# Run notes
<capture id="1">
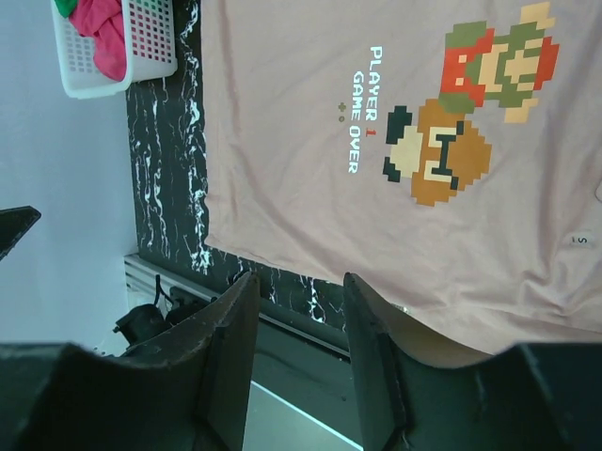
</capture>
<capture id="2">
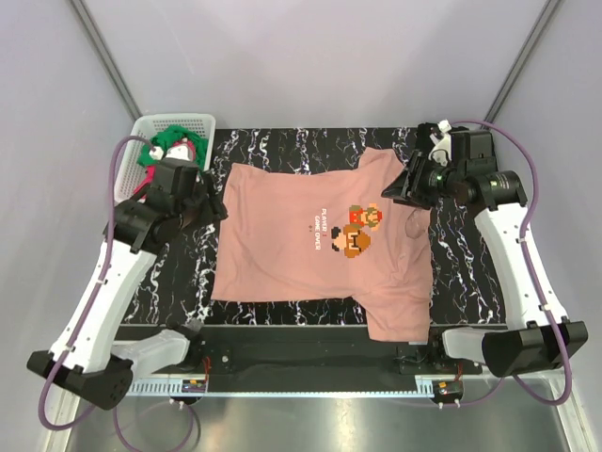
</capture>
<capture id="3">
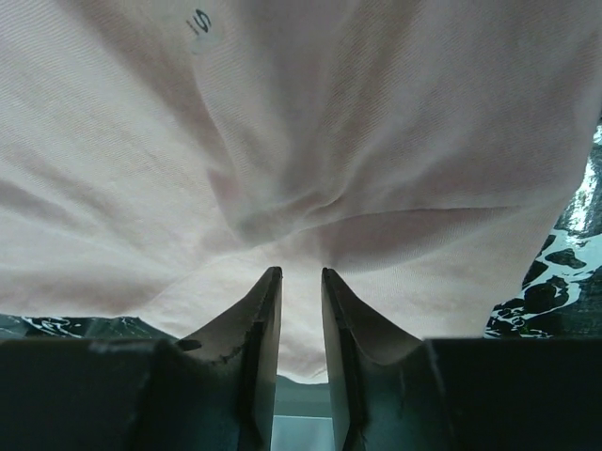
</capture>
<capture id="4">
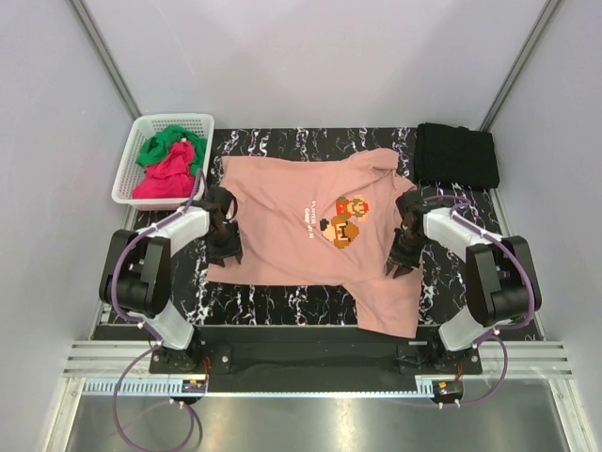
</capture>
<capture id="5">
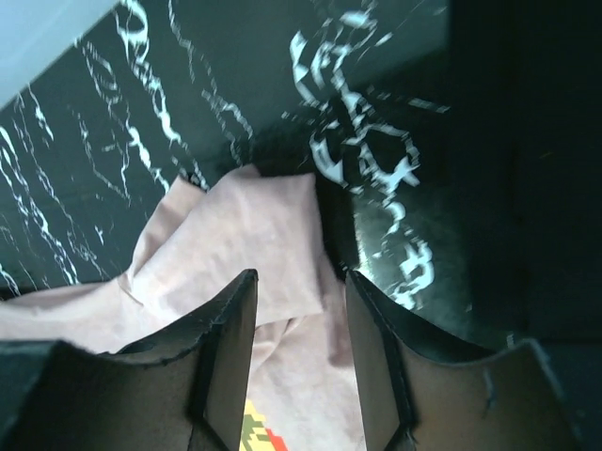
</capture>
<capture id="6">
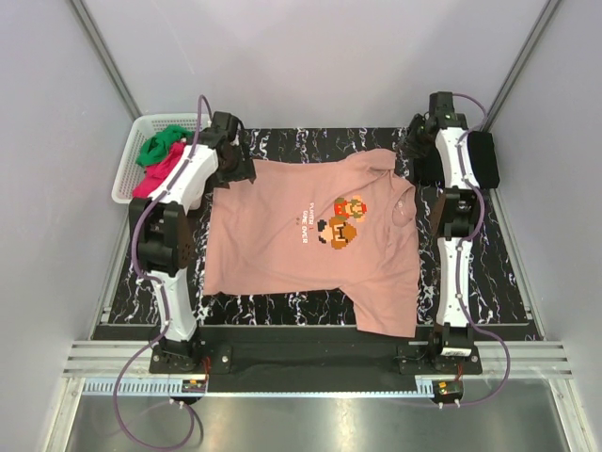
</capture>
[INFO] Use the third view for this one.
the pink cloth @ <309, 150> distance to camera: 4.5 inches.
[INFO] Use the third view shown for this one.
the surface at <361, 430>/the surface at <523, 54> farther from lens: The surface at <523, 54>.
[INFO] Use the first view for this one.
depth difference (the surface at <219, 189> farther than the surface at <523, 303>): 10.4 inches.
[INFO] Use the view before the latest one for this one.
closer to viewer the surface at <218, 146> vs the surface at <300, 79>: The surface at <300, 79>.
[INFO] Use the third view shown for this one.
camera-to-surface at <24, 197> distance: 6.5 inches.
